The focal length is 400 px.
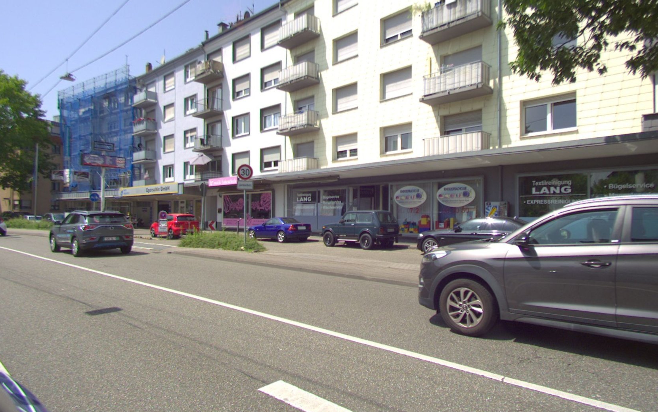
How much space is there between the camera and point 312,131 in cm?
2419

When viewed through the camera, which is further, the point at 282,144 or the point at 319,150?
the point at 282,144

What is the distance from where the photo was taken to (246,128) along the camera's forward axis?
30.6 meters

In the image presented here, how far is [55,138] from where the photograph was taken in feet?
200

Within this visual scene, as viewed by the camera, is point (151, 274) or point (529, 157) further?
point (529, 157)

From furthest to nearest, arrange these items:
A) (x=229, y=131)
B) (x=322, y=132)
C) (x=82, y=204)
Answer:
1. (x=82, y=204)
2. (x=229, y=131)
3. (x=322, y=132)

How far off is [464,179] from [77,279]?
14.5m

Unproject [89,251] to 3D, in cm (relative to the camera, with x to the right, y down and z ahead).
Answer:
(-802, 149, 1354)

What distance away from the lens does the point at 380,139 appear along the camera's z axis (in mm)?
20896

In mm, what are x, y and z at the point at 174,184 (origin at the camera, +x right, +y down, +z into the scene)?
(-14349, -1928, 37186)

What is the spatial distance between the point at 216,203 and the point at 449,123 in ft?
73.3

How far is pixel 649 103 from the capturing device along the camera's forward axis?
41.6ft

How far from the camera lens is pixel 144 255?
15.5m

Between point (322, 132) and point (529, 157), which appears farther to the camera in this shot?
point (322, 132)

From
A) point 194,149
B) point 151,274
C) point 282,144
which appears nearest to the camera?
point 151,274

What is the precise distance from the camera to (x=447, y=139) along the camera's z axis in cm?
1687

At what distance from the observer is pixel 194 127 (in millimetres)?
34773

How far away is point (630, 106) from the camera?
13.0m

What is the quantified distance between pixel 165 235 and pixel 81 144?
30.5 meters

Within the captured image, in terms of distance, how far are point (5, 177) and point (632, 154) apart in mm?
67688

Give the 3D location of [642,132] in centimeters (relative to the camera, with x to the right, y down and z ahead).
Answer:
(1041, -236, 1278)

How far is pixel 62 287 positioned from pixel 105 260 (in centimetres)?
565

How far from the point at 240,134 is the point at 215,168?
12.3ft
